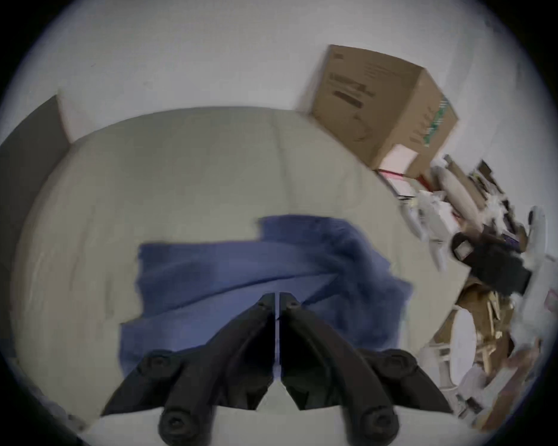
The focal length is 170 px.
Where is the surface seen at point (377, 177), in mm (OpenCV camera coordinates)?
(397, -186, 593)

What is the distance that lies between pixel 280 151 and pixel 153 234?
0.427m

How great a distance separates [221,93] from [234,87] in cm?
7.1

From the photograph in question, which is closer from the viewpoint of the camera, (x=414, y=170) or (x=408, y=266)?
(x=408, y=266)

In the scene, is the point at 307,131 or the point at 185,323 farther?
the point at 307,131

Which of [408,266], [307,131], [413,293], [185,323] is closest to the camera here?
[185,323]

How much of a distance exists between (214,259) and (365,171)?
60.8cm

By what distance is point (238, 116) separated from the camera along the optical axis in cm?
65.6

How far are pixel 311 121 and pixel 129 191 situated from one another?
0.885 m

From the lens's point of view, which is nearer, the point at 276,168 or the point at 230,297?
the point at 230,297

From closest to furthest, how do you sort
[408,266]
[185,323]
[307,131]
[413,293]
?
[185,323]
[413,293]
[408,266]
[307,131]

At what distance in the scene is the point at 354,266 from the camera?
291mm

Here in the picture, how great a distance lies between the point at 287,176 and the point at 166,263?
1.126ft

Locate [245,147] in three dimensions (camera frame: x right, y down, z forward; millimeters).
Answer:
(-103, -236, 487)

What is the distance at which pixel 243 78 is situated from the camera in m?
0.645

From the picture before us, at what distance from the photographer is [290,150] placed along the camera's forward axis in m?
0.533

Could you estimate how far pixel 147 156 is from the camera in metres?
0.383

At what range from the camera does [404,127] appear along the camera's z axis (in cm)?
45.7

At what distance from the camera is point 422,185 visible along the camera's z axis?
0.747 meters

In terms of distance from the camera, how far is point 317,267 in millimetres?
284

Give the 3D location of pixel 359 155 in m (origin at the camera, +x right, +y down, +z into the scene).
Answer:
(0.352, -0.295, 0.650)

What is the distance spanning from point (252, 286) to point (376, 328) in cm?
22.2

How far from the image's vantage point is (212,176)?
378mm
